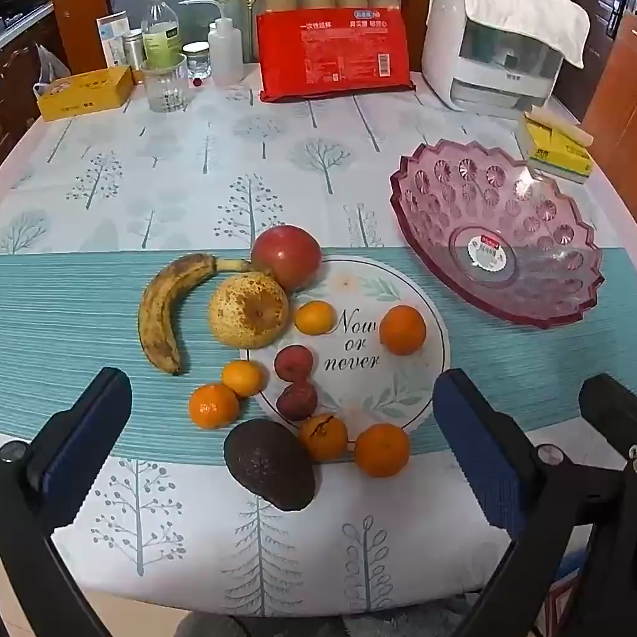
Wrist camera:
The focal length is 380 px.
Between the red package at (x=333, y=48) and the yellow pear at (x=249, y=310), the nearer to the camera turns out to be the yellow pear.
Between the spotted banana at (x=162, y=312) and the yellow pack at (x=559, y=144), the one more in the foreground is the spotted banana.
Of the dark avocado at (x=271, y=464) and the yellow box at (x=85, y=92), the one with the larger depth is the yellow box.
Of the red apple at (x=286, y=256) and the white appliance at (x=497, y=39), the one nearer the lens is the red apple.
